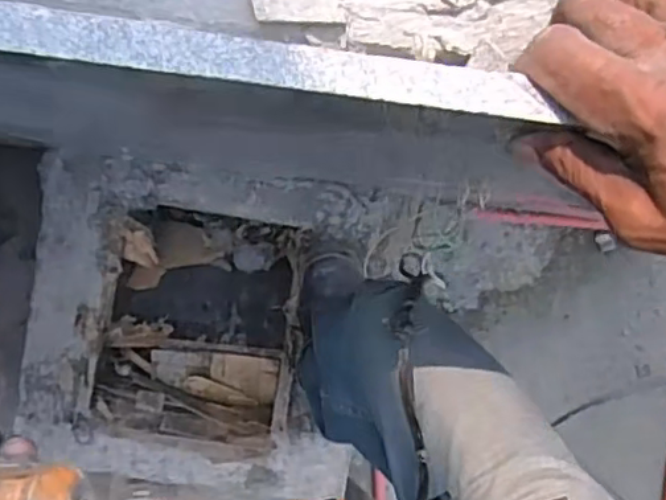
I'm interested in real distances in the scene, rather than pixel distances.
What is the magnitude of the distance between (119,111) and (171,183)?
12.4cm

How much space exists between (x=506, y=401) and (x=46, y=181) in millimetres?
792

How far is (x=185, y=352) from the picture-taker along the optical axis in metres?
1.134

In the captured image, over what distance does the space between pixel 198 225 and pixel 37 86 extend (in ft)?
1.162

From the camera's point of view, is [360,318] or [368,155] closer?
[360,318]

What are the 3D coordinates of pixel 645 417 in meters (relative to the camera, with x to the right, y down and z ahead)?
(0.607, 0.324, 1.493)

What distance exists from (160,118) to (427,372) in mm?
659

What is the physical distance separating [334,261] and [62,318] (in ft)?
1.334

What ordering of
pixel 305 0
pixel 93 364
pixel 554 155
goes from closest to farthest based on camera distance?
pixel 554 155, pixel 305 0, pixel 93 364

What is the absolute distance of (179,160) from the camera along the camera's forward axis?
43.49 inches

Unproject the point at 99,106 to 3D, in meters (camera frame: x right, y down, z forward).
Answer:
(-0.332, -0.205, 1.084)

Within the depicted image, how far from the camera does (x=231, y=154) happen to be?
1.105m

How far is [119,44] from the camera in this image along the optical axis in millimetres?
282

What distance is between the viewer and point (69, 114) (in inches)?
42.62

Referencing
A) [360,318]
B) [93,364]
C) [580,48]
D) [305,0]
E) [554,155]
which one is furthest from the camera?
[93,364]

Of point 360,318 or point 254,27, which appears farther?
point 360,318

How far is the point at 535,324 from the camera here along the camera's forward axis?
4.857ft

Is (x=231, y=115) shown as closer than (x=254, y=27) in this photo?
No

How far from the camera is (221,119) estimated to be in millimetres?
1088

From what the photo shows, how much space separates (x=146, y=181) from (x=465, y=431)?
0.703m

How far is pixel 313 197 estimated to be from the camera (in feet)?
3.673

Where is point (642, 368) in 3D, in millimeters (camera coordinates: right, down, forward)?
(601, 228, 1486)

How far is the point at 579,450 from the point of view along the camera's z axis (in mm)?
1499
